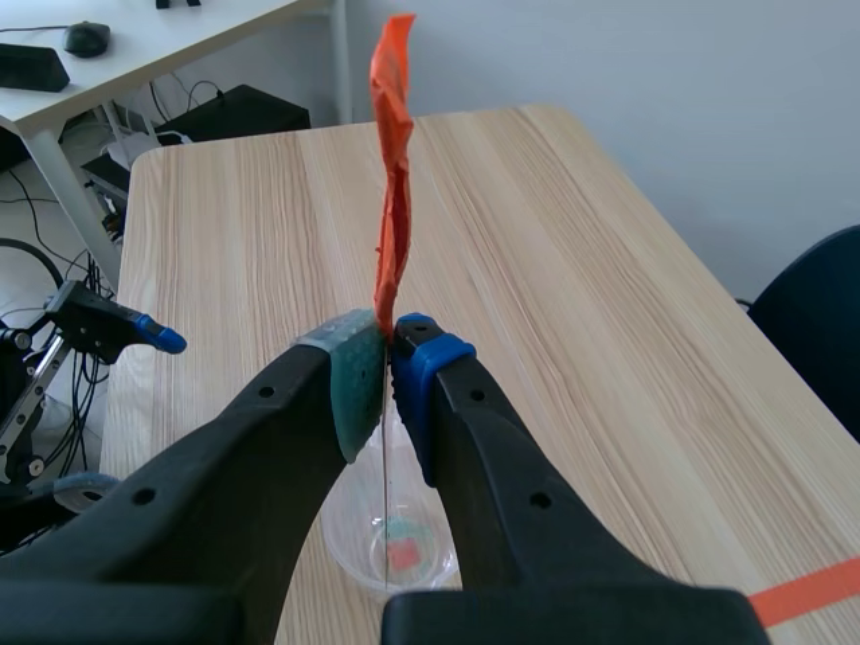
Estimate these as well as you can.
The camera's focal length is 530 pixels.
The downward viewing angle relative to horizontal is 52 degrees.
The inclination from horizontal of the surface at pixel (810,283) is 75 degrees.
